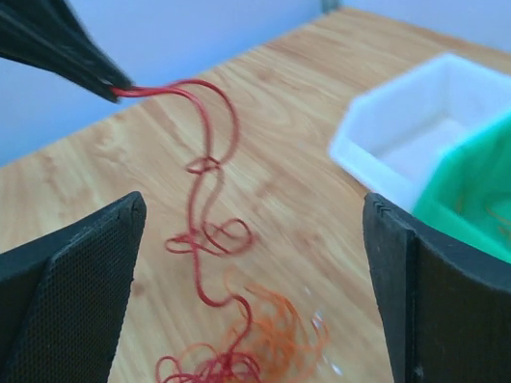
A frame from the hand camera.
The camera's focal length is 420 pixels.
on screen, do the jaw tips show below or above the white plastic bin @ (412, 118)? Below.
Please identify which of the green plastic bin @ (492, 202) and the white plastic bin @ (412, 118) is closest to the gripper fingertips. The green plastic bin.
